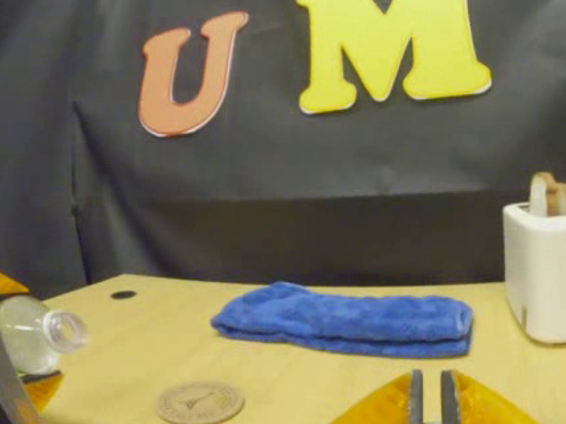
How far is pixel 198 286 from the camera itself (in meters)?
0.862

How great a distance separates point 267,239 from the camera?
799mm

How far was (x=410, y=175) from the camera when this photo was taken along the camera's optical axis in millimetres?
654

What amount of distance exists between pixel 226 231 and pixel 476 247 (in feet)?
1.557

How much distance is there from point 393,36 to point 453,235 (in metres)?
0.400

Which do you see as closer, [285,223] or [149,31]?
[285,223]

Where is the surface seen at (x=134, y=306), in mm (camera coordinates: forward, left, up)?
(758, 294, -198)

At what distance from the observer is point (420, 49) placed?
2.072ft

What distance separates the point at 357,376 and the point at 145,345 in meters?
0.317

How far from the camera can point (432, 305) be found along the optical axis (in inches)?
20.23

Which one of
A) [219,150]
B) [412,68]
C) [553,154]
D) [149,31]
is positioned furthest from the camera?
[149,31]

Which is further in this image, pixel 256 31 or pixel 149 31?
pixel 149 31

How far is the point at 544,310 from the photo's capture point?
1.229 feet

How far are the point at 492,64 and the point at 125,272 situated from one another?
975 millimetres

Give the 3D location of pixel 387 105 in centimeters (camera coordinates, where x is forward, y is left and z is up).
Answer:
(67.0, -16.8, 20.2)

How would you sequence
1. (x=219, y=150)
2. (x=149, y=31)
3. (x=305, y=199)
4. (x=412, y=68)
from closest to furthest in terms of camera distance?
(x=412, y=68) < (x=305, y=199) < (x=219, y=150) < (x=149, y=31)

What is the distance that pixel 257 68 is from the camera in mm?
806

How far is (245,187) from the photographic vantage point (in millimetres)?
817

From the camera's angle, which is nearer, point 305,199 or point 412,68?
point 412,68

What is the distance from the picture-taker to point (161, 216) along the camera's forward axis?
3.060 feet

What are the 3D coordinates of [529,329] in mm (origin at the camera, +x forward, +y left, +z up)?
(398, -261, -156)

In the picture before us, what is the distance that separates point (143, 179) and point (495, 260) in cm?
76.3

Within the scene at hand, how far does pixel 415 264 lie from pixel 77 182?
87.5 centimetres
